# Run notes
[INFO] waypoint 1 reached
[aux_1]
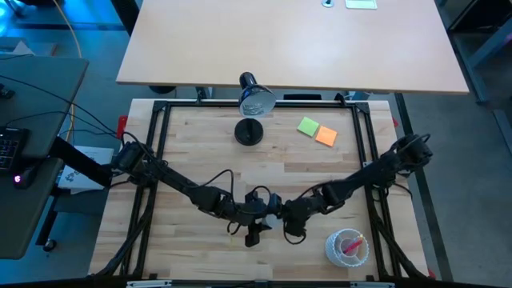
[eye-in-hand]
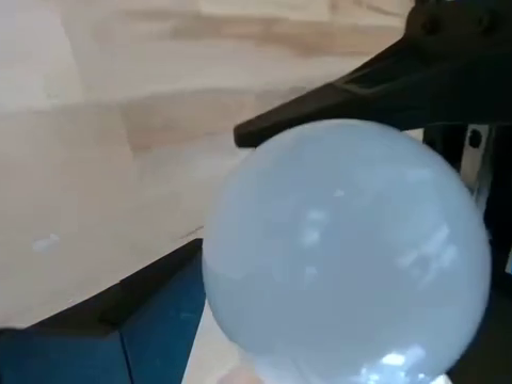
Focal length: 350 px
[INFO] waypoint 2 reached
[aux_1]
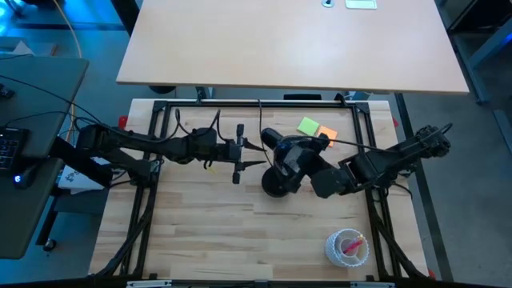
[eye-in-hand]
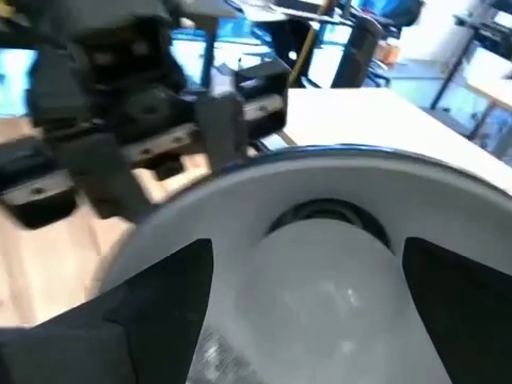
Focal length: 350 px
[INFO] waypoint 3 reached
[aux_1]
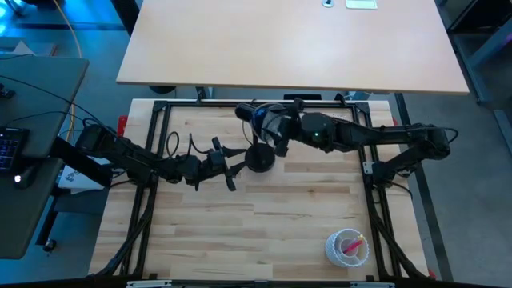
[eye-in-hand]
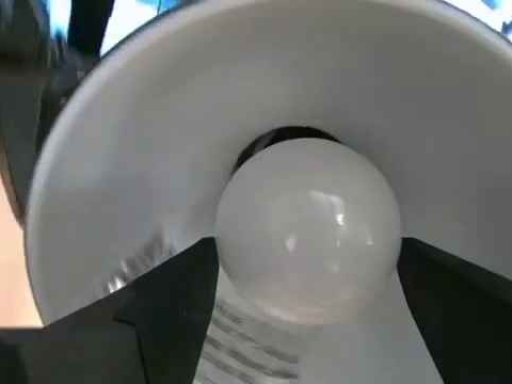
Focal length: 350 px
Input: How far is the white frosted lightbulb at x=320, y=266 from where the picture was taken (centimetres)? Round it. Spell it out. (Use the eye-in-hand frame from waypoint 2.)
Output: thirteen centimetres
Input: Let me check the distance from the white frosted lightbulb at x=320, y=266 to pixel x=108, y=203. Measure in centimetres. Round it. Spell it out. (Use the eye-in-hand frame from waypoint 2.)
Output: twelve centimetres
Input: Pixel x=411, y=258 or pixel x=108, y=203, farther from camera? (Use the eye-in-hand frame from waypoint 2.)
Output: pixel x=108, y=203
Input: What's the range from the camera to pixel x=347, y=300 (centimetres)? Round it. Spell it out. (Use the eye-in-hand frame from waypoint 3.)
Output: ten centimetres
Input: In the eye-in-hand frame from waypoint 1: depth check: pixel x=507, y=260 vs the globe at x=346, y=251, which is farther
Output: pixel x=507, y=260
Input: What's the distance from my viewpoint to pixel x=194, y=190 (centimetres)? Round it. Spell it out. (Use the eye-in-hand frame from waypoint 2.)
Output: nine centimetres
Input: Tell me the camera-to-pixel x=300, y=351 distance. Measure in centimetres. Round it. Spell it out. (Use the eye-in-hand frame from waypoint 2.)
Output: fourteen centimetres
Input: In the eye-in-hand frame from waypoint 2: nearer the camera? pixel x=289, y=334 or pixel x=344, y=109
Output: pixel x=289, y=334
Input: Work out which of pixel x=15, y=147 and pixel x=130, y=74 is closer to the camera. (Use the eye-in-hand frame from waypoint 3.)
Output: pixel x=130, y=74
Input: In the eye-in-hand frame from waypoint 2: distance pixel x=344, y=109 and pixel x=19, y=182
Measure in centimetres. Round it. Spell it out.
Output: one hundred six centimetres
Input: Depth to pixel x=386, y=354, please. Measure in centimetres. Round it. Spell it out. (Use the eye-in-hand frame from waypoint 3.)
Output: eleven centimetres
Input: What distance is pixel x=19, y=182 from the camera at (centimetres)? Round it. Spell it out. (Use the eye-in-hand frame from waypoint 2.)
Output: eighteen centimetres
